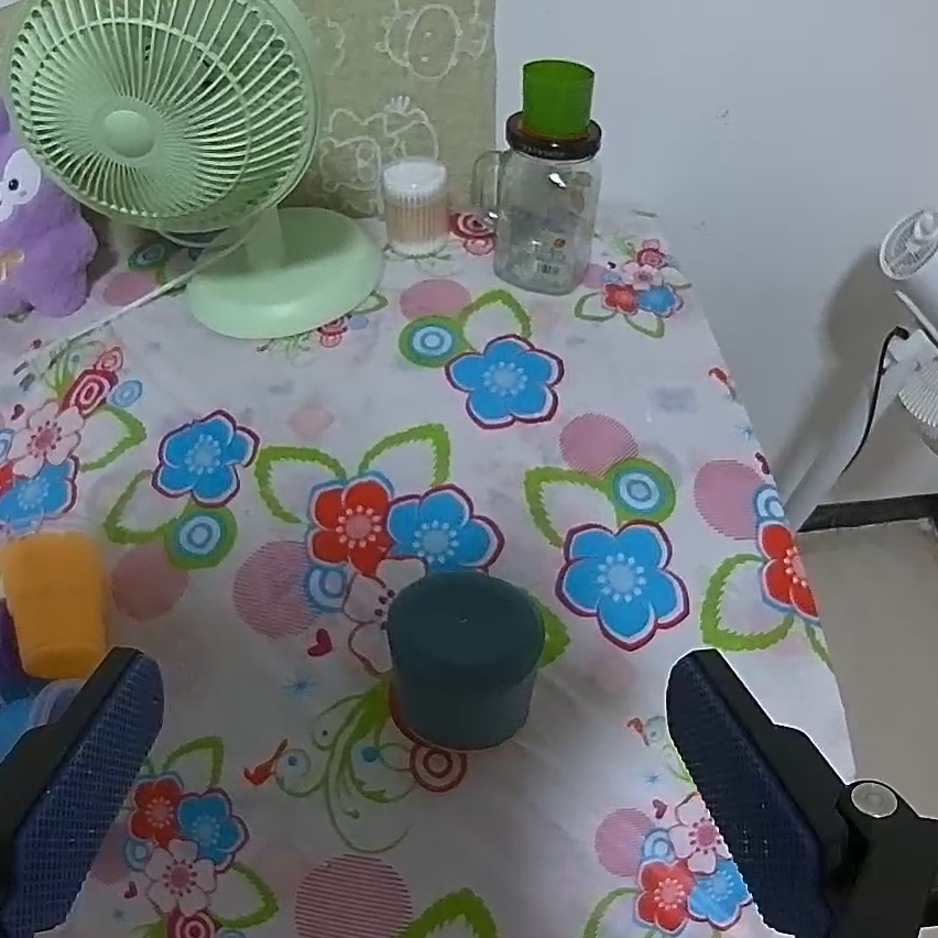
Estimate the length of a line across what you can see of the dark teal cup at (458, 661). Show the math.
Physical size ≈ 6.2 cm
Endpoints: (392, 667), (543, 654)
Size in pixels = sqrt((543 - 392)^2 + (667 - 654)^2) = 152 px
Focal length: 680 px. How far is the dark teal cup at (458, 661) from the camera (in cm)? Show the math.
Depth = focal length * physical size / size in pixels = 680 * 6.2 / 152 = 27.7 cm
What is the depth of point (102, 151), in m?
0.357
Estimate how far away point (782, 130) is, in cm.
55.6
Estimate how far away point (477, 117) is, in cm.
56.4
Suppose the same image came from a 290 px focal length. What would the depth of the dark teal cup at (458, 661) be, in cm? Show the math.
Depth = focal length * physical size / size in pixels = 290 * 6.2 / 152 = 11.8 cm
